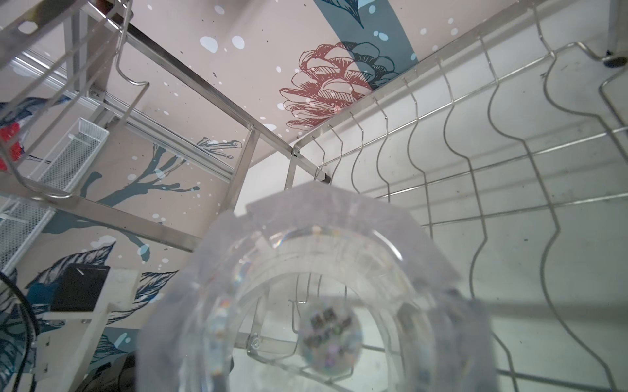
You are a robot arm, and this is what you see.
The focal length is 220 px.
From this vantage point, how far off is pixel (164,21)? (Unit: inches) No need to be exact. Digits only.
16

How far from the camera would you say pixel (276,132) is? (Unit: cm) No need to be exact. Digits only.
58

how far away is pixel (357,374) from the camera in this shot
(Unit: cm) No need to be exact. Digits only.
14

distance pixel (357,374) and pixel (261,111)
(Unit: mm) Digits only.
515

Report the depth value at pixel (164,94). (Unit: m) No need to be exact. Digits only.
0.55

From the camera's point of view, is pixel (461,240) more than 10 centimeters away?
Yes.

